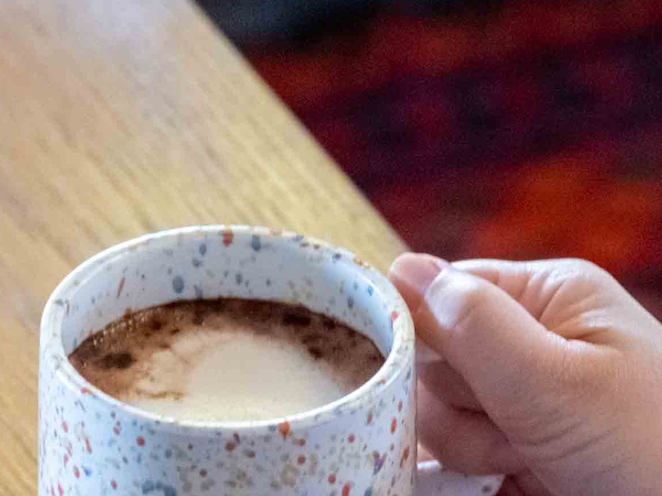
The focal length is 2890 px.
Q: the camera and the point at (43, 186) less than 1000 millimetres apart?
A: Yep
Q: Distance of the mug rim from the lens?
A: Approx. 677 millimetres
Q: I'd like the distance from the camera to the point at (147, 385).
A: Approx. 651 millimetres
Q: Which would the camera see as farther away: the point at (188, 169) or the speckled ceramic mug @ (235, 482)?
A: The point at (188, 169)
Q: How much distance separates the camera from the coffee in mug @ (228, 359)?
A: Approx. 666 millimetres
Q: distance from camera to the point at (499, 377)?
A: Approx. 677 millimetres
